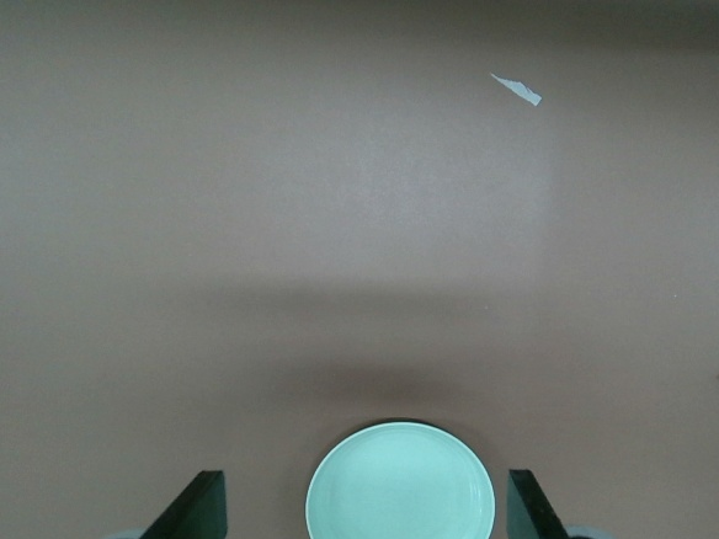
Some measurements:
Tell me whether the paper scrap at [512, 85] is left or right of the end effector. right
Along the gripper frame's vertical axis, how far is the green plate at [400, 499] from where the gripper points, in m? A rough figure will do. down by 0.18 m
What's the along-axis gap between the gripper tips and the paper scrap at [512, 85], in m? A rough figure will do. about 0.32 m
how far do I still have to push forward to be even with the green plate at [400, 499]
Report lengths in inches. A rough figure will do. about 13 in
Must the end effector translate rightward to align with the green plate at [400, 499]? yes
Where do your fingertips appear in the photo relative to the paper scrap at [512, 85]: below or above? below
